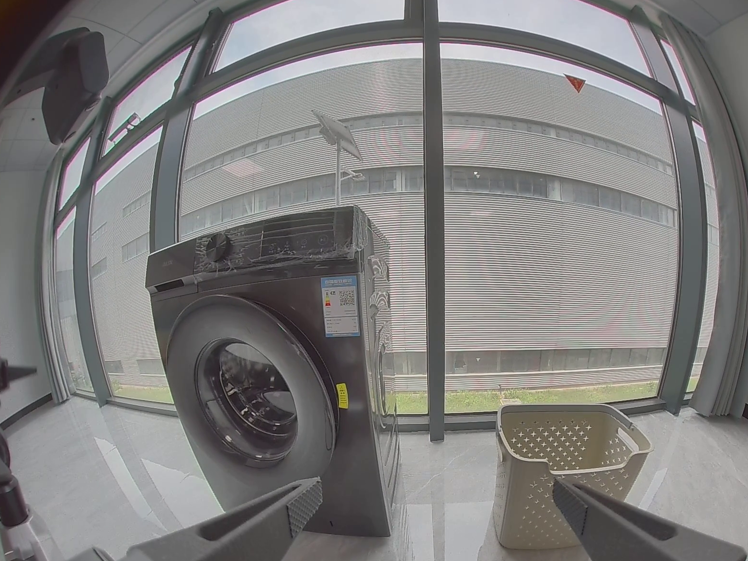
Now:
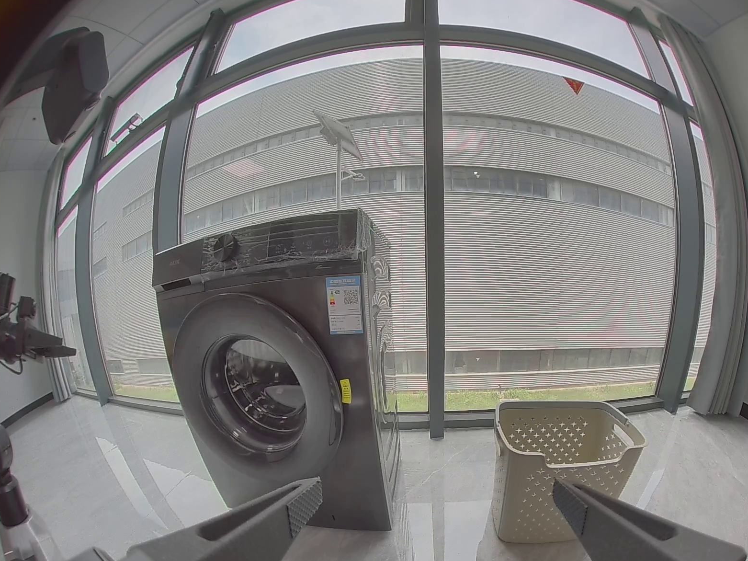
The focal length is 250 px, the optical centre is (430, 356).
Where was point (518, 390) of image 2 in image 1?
[519, 390]
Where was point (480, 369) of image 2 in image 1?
[480, 369]
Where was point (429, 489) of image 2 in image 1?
[429, 494]
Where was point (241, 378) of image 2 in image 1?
[236, 381]
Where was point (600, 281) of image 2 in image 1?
[602, 281]
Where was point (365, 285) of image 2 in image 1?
[361, 285]
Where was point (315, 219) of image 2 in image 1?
[310, 217]
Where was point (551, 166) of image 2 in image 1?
[552, 166]
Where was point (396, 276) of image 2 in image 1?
[396, 276]
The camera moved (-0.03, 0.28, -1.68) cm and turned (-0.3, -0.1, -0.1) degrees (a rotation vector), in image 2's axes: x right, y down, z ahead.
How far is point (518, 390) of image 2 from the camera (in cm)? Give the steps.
In image 1: (519, 390)
Lens distortion: small
With the camera's turn undone = (519, 390) rotated by (0.3, 0.1, 0.1) degrees = (519, 389)
Parallax in x = 519 − 518 = 1 px, too small to triangulate
Estimated depth ≈ 120.0 cm
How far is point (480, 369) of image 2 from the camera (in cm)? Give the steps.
In image 1: (480, 369)
Lens distortion: small
With the camera's turn undone = (480, 369) rotated by (0.3, 0.1, 0.1) degrees = (480, 368)
Parallax in y = 368 − 369 = -1 px, too small to triangulate
Estimated depth ≈ 116.0 cm
